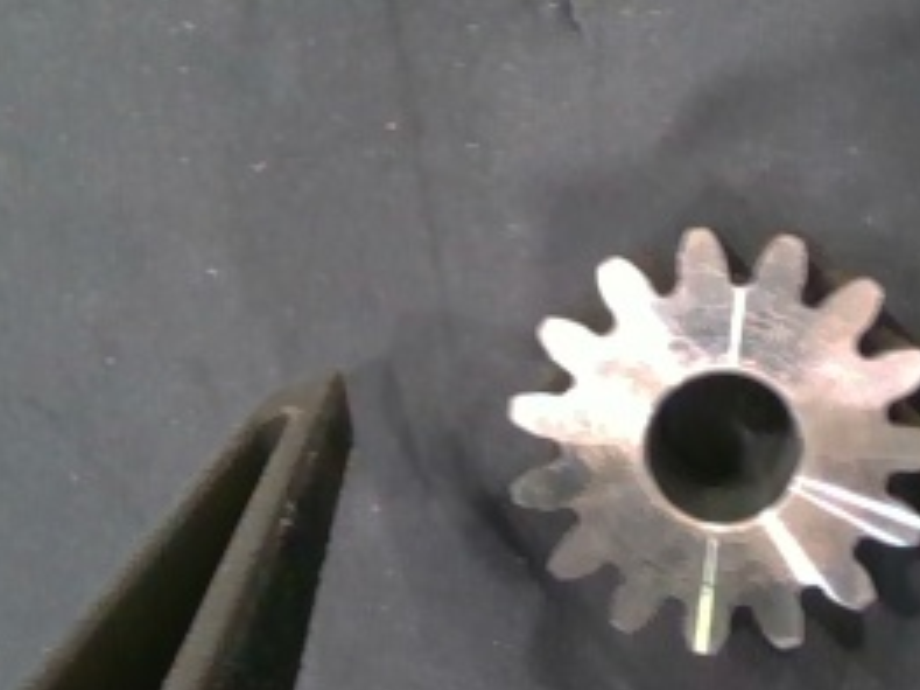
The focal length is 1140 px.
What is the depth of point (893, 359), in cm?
11.5
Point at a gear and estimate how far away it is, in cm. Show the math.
Pixel: (732, 446)
Endpoints: (681, 599), (785, 235)
Apparent span = √((785 - 681)² + (599 - 235)²) = 379 px
True span ≈ 3.9 cm
Distance = focal length × true span / apparent span = 1140 × 3.9 / 379 = 11.7 cm
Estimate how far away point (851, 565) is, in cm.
11.8
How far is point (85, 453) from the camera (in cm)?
14.4
